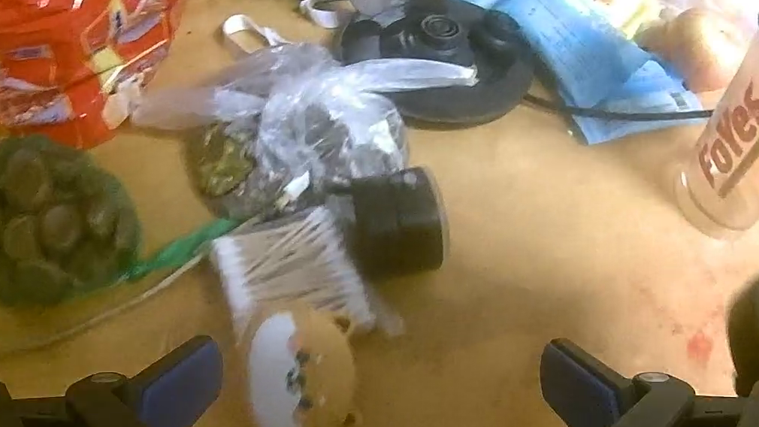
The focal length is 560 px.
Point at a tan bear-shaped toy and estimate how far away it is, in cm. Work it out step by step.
Location: (301, 379)
Edges: (245, 385), (356, 370)
Span in pixels = √((356 − 245)² + (385 − 370)²) = 112 px
True span ≈ 5.2 cm
Distance = focal length × true span ÷ span in pixels = 560 × 5.2 ÷ 112 = 26.0 cm
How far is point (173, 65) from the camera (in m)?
0.410
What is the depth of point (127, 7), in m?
0.301
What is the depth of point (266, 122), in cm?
32.0
